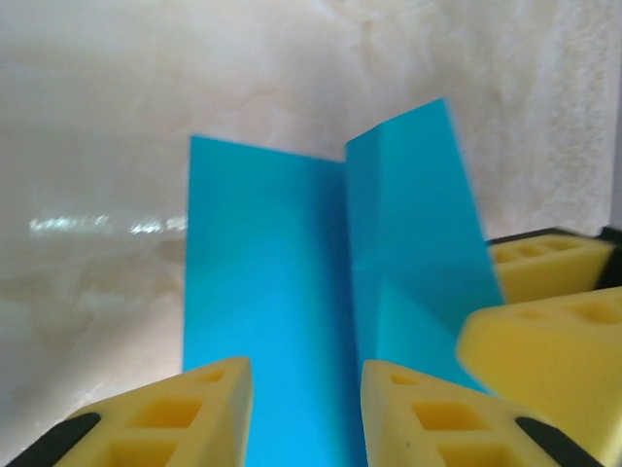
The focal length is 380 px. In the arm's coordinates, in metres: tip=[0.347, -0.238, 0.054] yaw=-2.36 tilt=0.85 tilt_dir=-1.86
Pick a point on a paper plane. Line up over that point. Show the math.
Paper plane: at (283, 303)
Spot straight below the gripper: (218, 335)
Error right in the image ≈ 0.026 m
Error up in the image ≈ 0.006 m
Image right, in the arm's axes = (cos(yaw), sin(yaw)) = (cos(-2.36), sin(-2.36)) = (-0.710, -0.704)
Image up, in the arm's axes = (-sin(yaw), cos(yaw)) = (0.704, -0.710)
Move = error right · image right + error up · image up = 0.026 · (-0.710, -0.704) + 0.006 · (0.704, -0.710) = (-0.014, -0.023) m
Target = tip + move = (0.347, -0.238) + (-0.014, -0.023) = (0.333, -0.261) m
Distance to move = √((-0.014)² + (-0.023)²) = 0.027 m
Lined up before the move (within 0.02 m)? 0.027 ≥ 0.02, so no
